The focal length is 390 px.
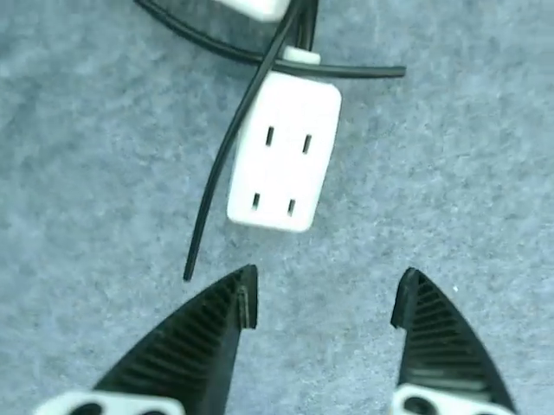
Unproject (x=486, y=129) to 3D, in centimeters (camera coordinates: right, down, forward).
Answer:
(7.3, -2.9, 14.3)

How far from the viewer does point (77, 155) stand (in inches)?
5.87

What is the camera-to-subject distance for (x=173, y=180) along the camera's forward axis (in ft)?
0.503

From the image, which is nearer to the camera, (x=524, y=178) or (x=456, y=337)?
(x=456, y=337)

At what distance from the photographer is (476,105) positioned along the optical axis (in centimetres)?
13.9

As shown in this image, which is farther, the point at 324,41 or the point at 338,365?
the point at 338,365

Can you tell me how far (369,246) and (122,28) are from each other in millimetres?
123

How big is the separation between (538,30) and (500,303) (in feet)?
0.380

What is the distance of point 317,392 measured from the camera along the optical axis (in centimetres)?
21.0

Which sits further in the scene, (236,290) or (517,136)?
(517,136)

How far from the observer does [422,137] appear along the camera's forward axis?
14.5 cm

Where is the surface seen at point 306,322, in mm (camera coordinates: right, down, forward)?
(9, 55, 187)

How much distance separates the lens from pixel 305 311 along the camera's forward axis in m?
0.184

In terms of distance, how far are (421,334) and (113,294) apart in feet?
0.459

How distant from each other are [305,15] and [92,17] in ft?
0.229

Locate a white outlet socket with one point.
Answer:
(284, 160)

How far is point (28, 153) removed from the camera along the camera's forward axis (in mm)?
149

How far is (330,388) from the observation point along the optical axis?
208 millimetres
